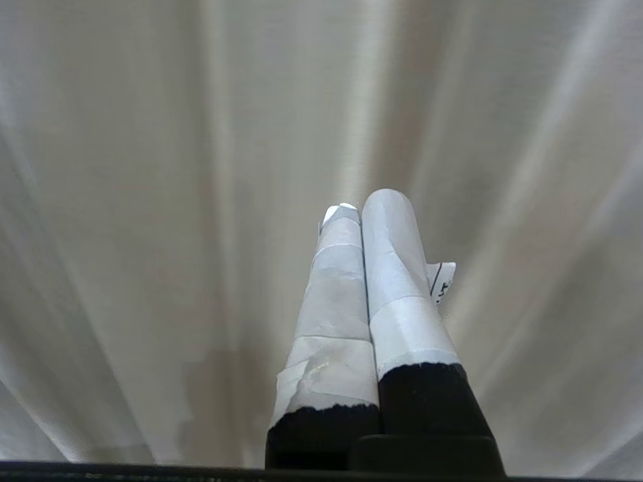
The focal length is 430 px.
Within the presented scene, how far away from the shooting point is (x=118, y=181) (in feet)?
0.987

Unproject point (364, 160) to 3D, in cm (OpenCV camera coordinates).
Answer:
(2.8, -5.2, 27.9)

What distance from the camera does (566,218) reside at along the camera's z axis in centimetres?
30.2

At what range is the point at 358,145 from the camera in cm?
27.5

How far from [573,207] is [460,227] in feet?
0.254

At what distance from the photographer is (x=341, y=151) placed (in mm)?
276

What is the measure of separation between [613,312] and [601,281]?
4.4 cm

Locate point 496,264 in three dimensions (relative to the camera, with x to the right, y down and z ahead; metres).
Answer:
(0.136, 0.019, 0.334)

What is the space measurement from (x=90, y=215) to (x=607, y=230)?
36.9cm

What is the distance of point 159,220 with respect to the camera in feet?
1.040

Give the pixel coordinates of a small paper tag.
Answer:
(441,282)

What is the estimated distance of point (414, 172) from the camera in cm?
28.9

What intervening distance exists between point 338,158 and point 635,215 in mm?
210

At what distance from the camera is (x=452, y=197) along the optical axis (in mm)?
306

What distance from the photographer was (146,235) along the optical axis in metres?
0.323
